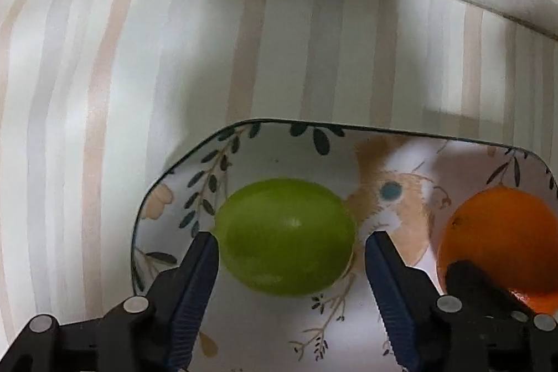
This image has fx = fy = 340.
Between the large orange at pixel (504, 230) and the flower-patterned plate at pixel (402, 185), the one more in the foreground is the large orange.
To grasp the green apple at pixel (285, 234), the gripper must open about 5.9 centimetres.
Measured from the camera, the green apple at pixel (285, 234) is 13.2 centimetres away.
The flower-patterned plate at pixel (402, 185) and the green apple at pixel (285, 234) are 8.3 centimetres apart.
